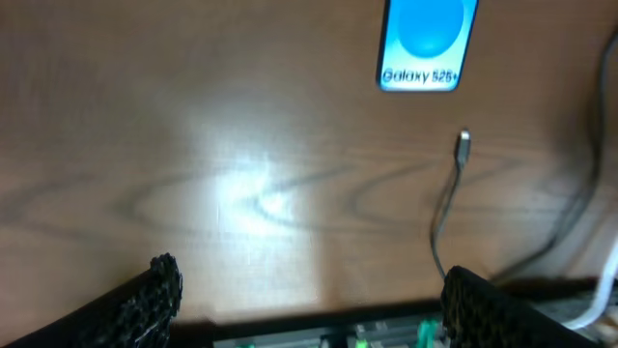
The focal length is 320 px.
The phone: lateral and vertical shift needed to align the TCP in centimetres? Digits only. Positive means right and up. Answer: [9.3, 7.0]
Looking down the gripper's axis, how far ahead of the tips is the phone in centimetres? Digits only. Answer: 20.5
